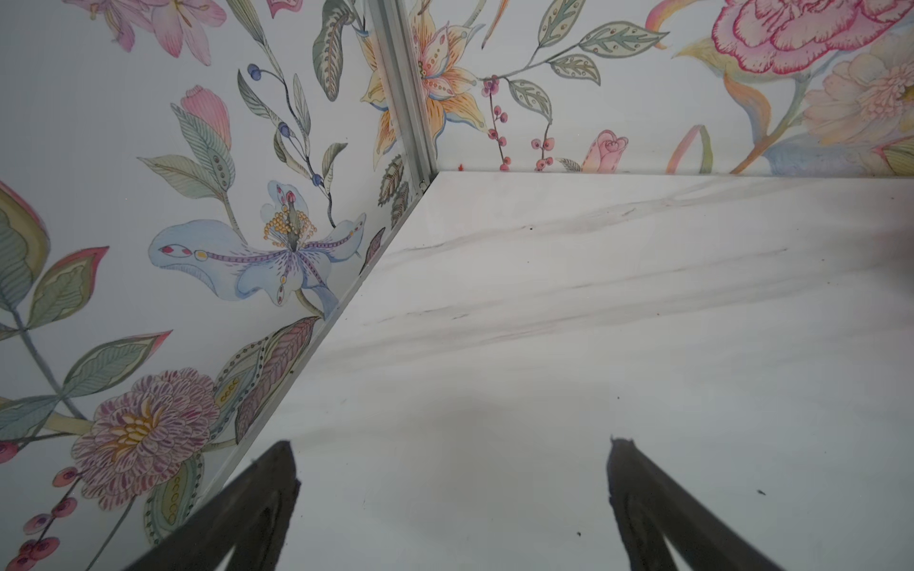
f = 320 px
How far apart are the fingertips and the stem at pixel (x=134, y=496) (mm)? Format: JSON
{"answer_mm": 286}
